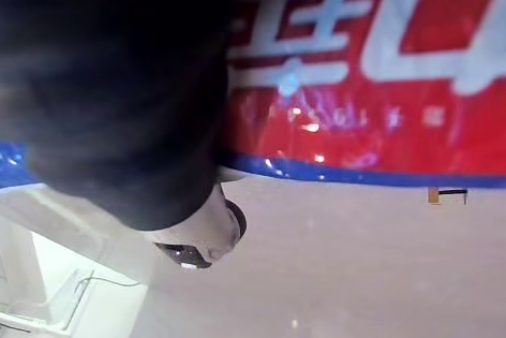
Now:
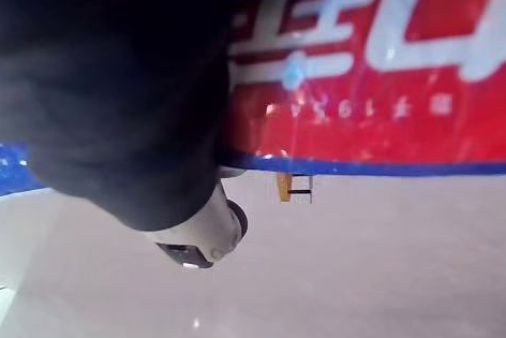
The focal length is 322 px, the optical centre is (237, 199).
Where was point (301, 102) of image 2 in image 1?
moved
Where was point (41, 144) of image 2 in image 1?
on the gripper
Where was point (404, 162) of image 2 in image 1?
on the gripper
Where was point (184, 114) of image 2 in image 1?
on the gripper
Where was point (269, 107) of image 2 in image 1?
moved
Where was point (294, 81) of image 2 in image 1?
moved
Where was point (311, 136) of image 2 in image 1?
moved
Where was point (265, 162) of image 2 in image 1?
on the gripper
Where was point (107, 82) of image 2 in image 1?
on the gripper
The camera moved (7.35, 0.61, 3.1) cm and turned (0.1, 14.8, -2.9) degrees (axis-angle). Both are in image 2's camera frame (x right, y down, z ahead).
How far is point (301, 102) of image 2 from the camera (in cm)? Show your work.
In image 1: it moved, so can't triangulate
Depth ≈ 6.7 cm
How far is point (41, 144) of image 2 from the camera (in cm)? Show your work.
In image 1: it moves with the camera, so can't triangulate
Depth ≈ 6.6 cm
